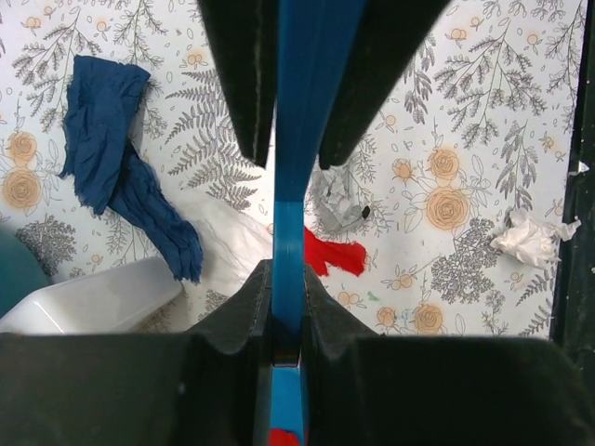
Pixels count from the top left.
Query: Estimate the distance from the camera to the spot at pixel (438, 221). (Unit: inches)
Result: 13.4
Query: Estimate the distance from the camera to the spot at pixel (159, 133). (Unit: inches)
Result: 13.7
Query: Estimate the distance from the camera to the spot at pixel (403, 428). (Unit: inches)
Result: 1.1
Query: Estimate the distance from the camera to the spot at pixel (73, 21). (Unit: inches)
Result: 13.6
Query: Estimate the distance from the camera to the spot at pixel (455, 150). (Unit: inches)
Result: 13.3
Query: Estimate the distance from the camera to the spot at pixel (582, 297). (Unit: inches)
Result: 13.4
Query: How far from the camera would you say the spot at pixel (542, 72) is, in inches?
Result: 13.1
Query: Please determine how far apart the spot at pixel (542, 72) and the spot at pixel (403, 428) are. (Unit: inches)
Result: 16.1
